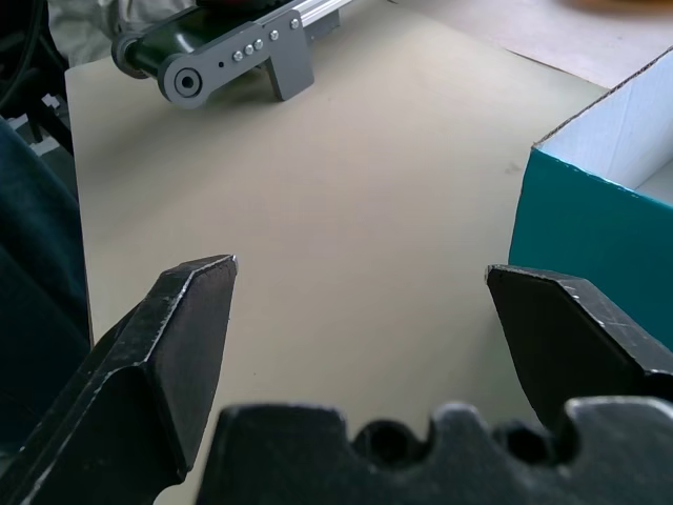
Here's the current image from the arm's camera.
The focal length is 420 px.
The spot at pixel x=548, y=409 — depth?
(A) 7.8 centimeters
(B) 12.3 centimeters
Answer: (A) 7.8 centimeters
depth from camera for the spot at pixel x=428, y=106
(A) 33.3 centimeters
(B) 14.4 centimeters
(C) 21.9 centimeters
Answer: (A) 33.3 centimeters
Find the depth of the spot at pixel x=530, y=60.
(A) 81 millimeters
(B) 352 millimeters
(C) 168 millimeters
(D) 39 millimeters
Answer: (B) 352 millimeters
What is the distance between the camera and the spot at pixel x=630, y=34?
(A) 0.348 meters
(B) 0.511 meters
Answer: (A) 0.348 meters
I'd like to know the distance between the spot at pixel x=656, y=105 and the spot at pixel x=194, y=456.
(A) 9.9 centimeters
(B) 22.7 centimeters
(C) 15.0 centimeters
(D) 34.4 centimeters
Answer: (B) 22.7 centimeters
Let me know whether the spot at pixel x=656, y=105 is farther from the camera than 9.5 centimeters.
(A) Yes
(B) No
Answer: (A) Yes
